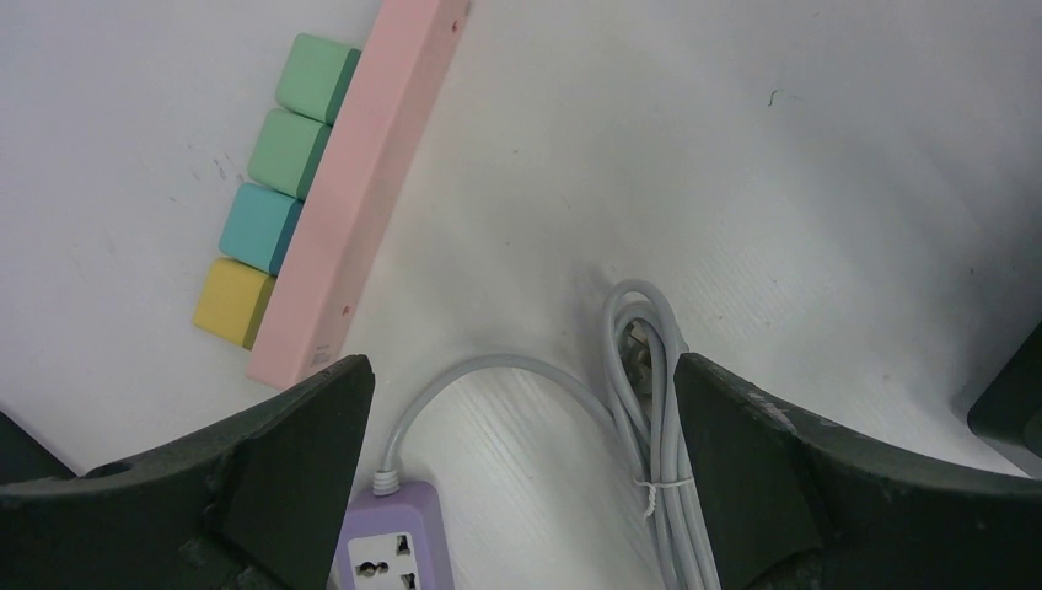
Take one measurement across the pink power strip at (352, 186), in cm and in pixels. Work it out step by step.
True span: about 4.4 cm
Edges: (315, 172), (395, 202)
Span in the image = sqrt((395 - 315)^2 + (202 - 172)^2) = 85 px
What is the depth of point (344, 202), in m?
0.252
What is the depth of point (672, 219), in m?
0.284
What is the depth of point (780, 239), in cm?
28.1
